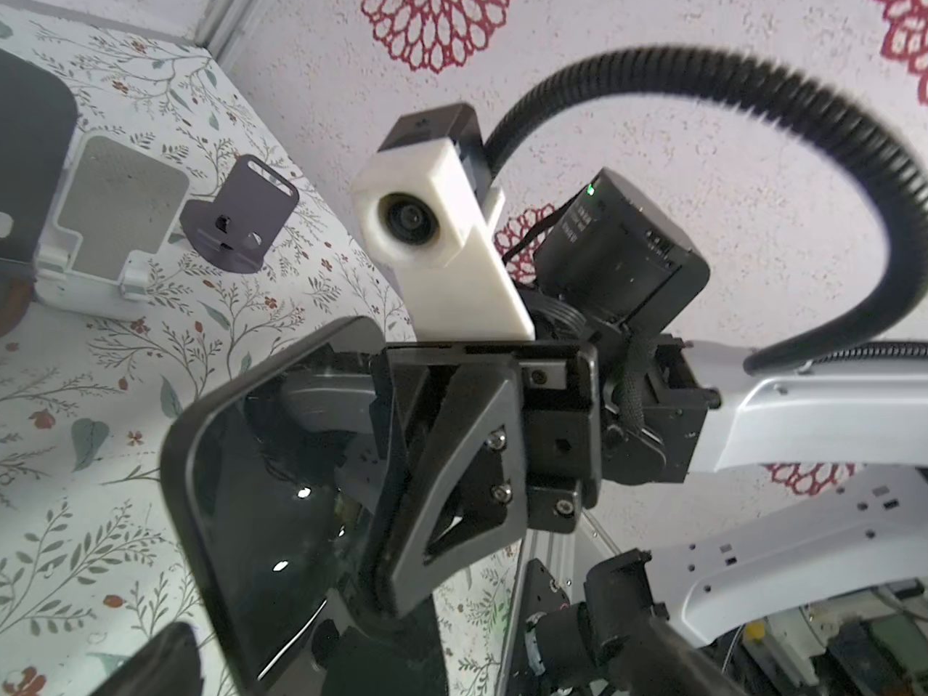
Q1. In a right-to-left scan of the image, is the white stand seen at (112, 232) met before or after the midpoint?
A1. After.

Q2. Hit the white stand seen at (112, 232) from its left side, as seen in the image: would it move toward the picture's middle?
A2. Yes.

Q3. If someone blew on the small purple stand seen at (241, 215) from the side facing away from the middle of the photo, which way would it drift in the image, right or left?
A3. Right.

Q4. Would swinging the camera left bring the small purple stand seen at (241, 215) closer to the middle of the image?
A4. Yes.

